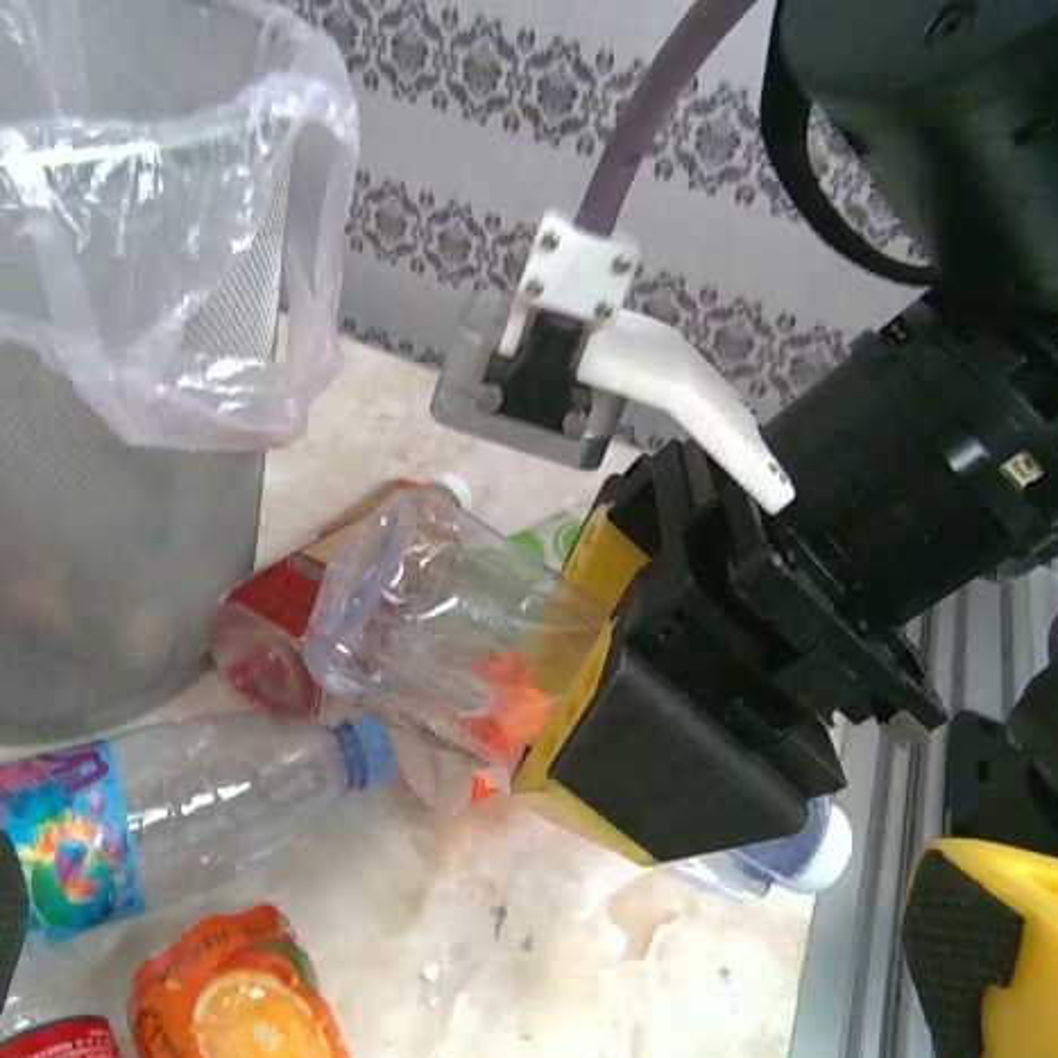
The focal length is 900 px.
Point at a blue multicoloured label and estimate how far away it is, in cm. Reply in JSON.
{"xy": [60, 809], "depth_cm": 31.9}
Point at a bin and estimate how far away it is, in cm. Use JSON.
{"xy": [35, 220], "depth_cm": 22.8}
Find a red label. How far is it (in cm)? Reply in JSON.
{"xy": [71, 1052], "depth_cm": 27.0}
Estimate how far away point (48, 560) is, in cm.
34.1
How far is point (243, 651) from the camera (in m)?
0.429
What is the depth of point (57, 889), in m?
0.312
